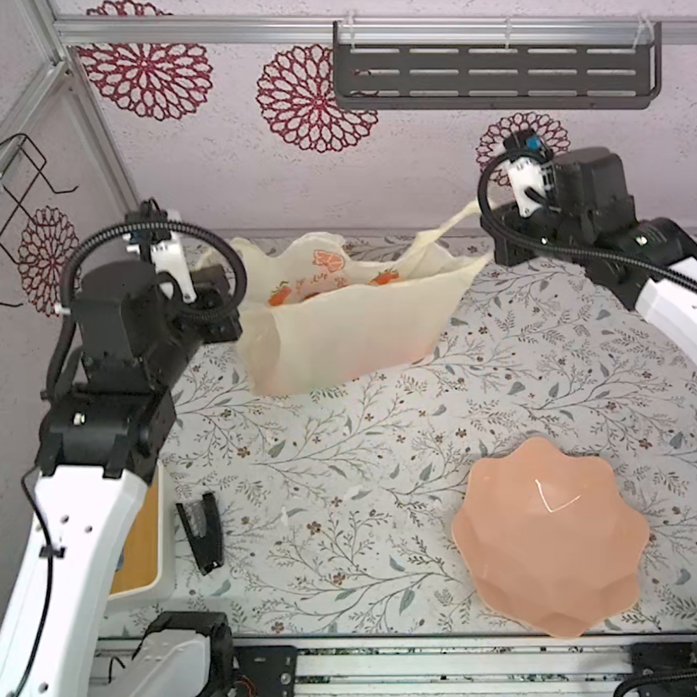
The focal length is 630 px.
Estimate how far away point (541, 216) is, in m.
0.694
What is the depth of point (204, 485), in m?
0.916
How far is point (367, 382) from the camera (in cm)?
102.5
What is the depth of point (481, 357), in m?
1.058
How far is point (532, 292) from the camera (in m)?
1.150
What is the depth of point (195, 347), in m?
0.595
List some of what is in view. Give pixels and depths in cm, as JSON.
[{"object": "pink scalloped bowl", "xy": [535, 514], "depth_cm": 89.1}]
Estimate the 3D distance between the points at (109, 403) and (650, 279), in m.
0.457
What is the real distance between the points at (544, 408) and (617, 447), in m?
0.123
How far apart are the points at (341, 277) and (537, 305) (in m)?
0.376
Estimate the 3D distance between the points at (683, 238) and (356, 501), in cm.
58.1
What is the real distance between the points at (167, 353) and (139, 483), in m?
0.119
